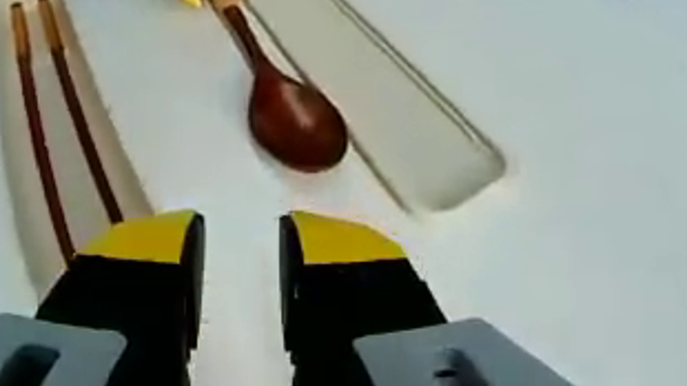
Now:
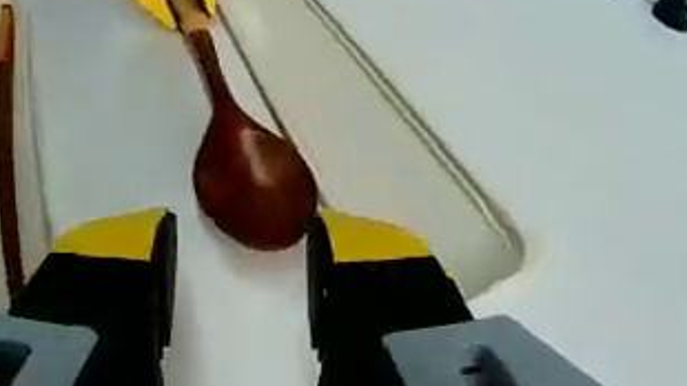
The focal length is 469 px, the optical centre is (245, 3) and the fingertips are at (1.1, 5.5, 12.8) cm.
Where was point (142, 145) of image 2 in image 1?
[200, 108]
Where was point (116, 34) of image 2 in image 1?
[149, 14]
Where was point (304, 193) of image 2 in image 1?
[337, 131]
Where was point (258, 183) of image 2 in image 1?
[302, 125]
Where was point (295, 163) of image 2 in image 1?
[327, 107]
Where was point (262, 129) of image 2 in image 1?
[296, 83]
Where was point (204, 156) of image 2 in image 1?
[259, 109]
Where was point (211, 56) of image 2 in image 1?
[244, 27]
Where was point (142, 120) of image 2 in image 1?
[195, 87]
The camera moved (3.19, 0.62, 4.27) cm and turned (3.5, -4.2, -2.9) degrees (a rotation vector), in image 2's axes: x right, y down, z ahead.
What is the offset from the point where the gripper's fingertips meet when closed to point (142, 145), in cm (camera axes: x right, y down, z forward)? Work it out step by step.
Same point in image 1: (200, 108)
Lens distortion: small
Without the rotation = (200, 108) rotated by (-3.5, 4.2, 2.9) degrees = (228, 136)
Parallax in x = 228 - 142 = 86 px
Pixels from centre = 228 - 245 = -17 px
Depth = (focal length · move right - pixels from centre · move ahead) / parallax = (469 · 3.19 - (-17) · 4.27) / 86 = (1496.11 - (-72.59)) / 86 = 1568.7 / 86 = 18.2 cm
Right of the camera ≈ -4.2 cm
Down from the camera ≈ 5.8 cm
Offset = (right, down, depth) - fingertips = (-4.2, 5.8, 18.2) - (1.1, 5.5, 12.8) = (-5.3, 0.3, 5.4) cm
Between the fingers? no
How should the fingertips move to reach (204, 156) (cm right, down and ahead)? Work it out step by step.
Same point in image 1: (259, 109)
Lens distortion: small
Without the rotation = (259, 109) rotated by (-3.5, 4.2, 2.9) degrees = (288, 142)
Parallax in x = 288 - 204 = 84 px
Pixels from centre = 288 - 245 = 43 px
Depth = (focal length · move right - pixels from centre · move ahead) / parallax = (469 · 3.19 - 43 · 4.27) / 84 = (1496.11 - 183.61) / 84 = 1312.5 / 84 = 15.6 cm
Right of the camera ≈ -1.4 cm
Down from the camera ≈ 5.3 cm
Offset = (right, down, depth) - fingertips = (-1.4, 5.3, 15.6) - (1.1, 5.5, 12.8) = (-2.5, -0.2, 2.8) cm
Between the fingers? no
